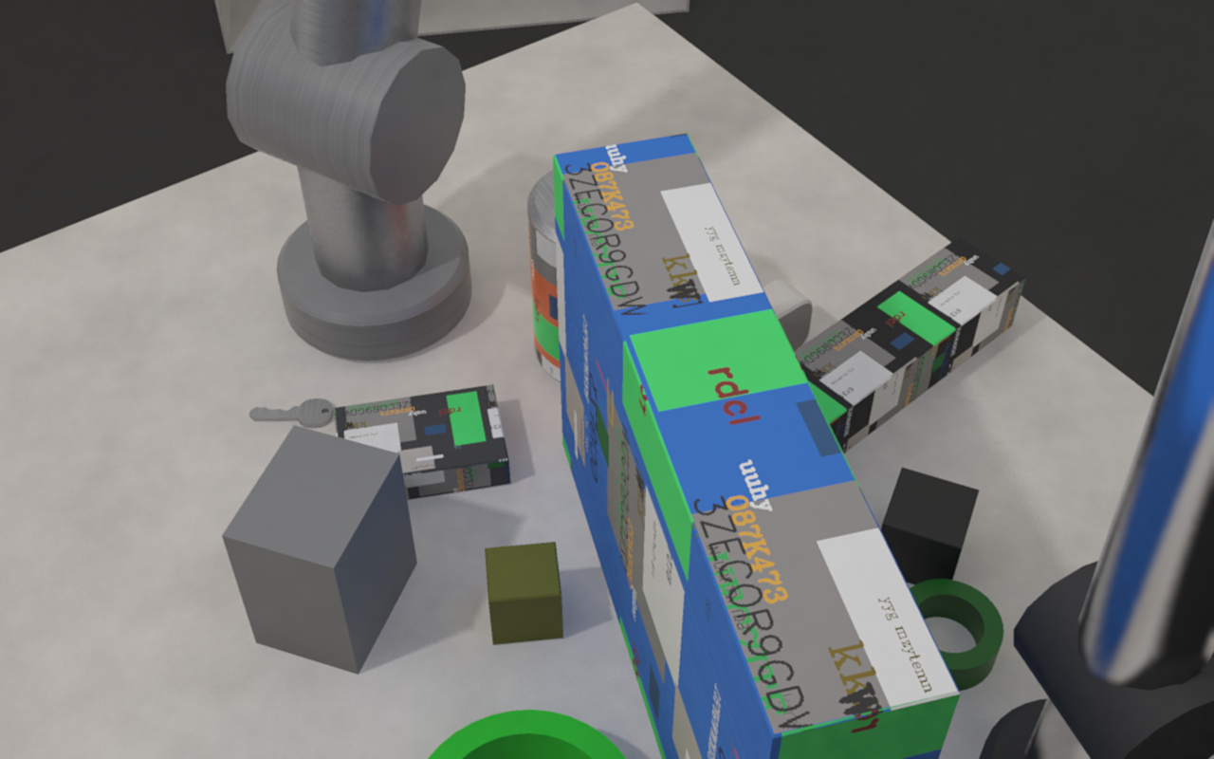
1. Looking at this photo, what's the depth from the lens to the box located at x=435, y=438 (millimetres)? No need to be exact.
743 millimeters, roughly.
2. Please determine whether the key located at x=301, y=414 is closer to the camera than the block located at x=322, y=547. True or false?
false
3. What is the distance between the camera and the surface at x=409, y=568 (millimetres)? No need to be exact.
Approximately 705 millimeters.
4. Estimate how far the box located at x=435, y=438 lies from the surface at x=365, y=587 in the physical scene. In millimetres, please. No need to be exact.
It comes to 112 millimeters.
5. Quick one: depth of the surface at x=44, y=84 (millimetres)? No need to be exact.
The surface at x=44, y=84 sits about 2482 millimeters away.
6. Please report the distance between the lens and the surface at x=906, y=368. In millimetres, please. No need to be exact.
Around 755 millimeters.
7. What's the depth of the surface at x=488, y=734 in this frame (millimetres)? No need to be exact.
I'd say 623 millimeters.
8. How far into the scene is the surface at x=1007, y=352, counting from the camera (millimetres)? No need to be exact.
Estimated at 814 millimeters.
